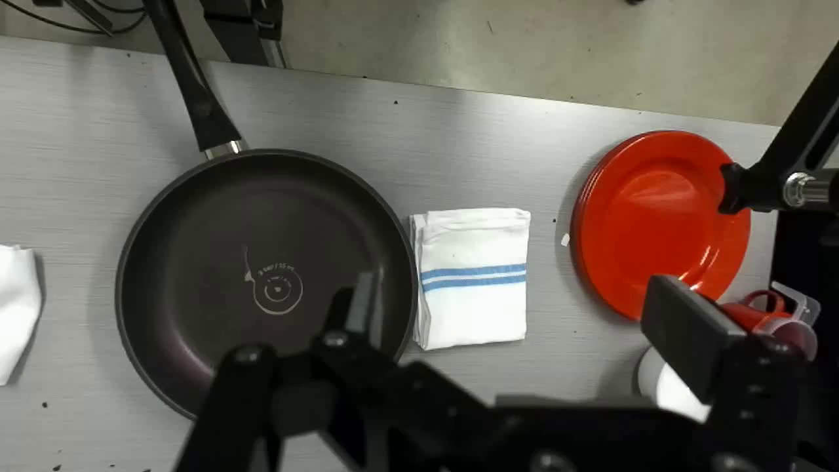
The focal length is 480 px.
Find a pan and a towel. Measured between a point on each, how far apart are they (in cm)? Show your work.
Pan: at (260, 233), depth ≈ 55.2 cm
Towel: at (470, 241), depth ≈ 56.9 cm
Offset across the image ≈ 24.3 cm
Depth offset = 56.9 − 55.2 = 1.7 cm
Total distance = √(offset across the image² + depth offset²) = √(24.3² + 1.7²) = 24.4 cm
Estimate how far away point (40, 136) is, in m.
0.504
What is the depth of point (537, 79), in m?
1.512
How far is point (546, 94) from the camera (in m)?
1.523
